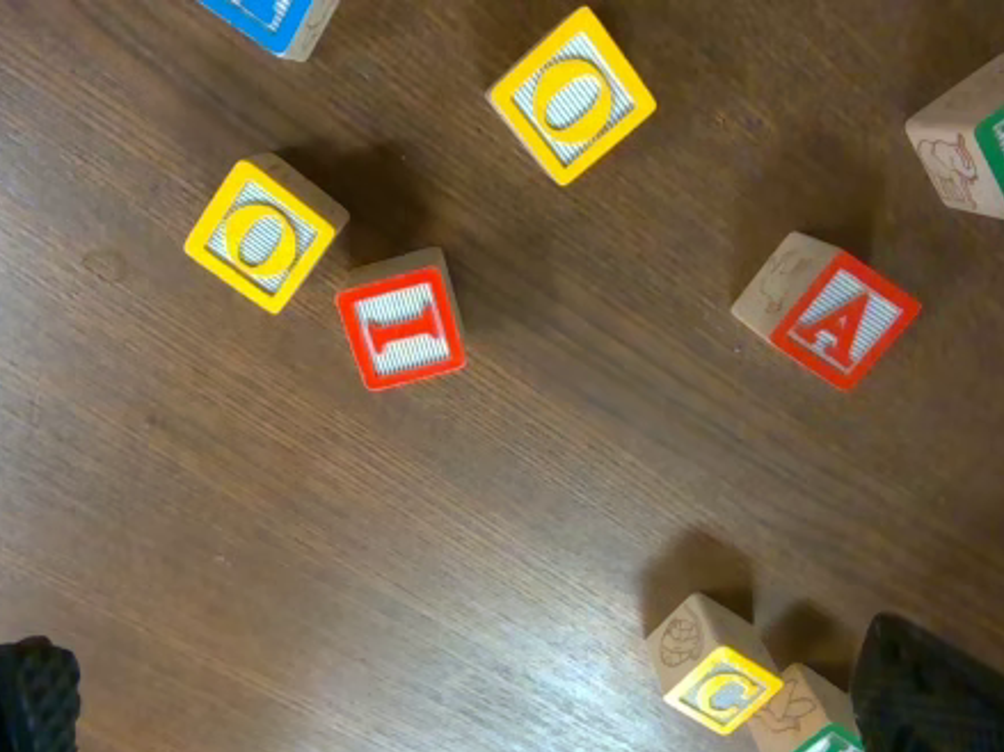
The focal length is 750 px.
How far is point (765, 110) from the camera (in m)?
0.208
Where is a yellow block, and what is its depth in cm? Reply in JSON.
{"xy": [255, 209], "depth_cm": 19.2}
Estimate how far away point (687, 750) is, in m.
0.301
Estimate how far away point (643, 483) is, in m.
0.254
